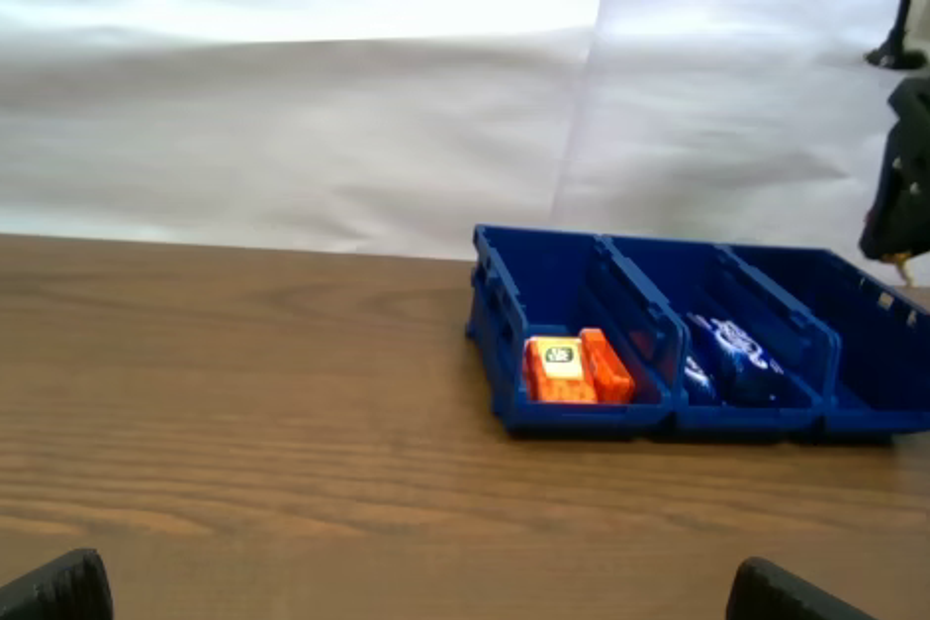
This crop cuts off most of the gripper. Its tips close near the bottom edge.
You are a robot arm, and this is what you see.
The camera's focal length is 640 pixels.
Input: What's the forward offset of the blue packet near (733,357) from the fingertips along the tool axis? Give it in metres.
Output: approximately 0.309 m
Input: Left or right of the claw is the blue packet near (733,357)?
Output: right
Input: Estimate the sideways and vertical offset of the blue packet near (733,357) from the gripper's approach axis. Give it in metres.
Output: right by 0.190 m; down by 0.108 m
